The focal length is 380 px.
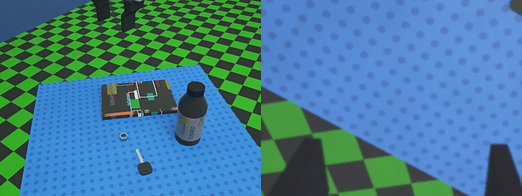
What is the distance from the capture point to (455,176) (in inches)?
17.29

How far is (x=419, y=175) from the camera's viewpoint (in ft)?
1.464

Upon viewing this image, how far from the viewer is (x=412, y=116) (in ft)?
1.314

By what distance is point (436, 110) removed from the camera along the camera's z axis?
39.3 centimetres

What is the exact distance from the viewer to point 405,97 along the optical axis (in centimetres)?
38.9

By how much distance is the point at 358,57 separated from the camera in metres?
0.371

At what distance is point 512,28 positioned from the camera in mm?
335

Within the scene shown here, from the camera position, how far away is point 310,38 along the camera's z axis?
366 mm
